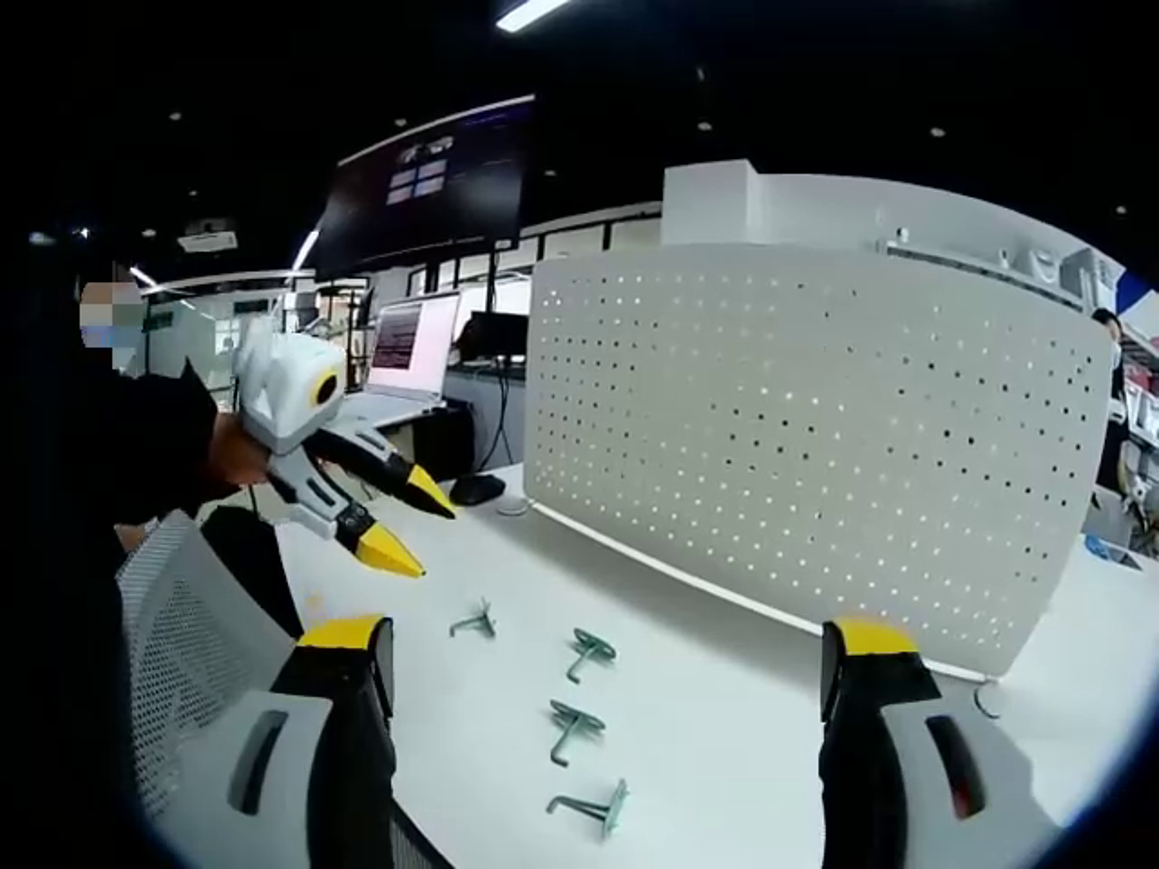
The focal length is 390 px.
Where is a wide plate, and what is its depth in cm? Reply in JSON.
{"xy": [815, 435], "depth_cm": 30.5}
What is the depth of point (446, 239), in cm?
61.5
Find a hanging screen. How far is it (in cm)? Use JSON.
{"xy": [435, 181], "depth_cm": 59.5}
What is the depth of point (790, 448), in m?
0.322
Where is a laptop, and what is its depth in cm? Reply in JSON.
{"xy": [408, 353], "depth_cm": 79.1}
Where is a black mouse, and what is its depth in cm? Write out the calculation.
Pixel: (477, 489)
Endpoints: (451, 490), (504, 490)
Size in pixels = 504 - 451 = 53 px
Real size ≈ 8.7 cm
Distance from the camera = focal length × real size / size in pixels = 390 × 8.7 / 53 = 64.0 cm
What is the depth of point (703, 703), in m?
0.249
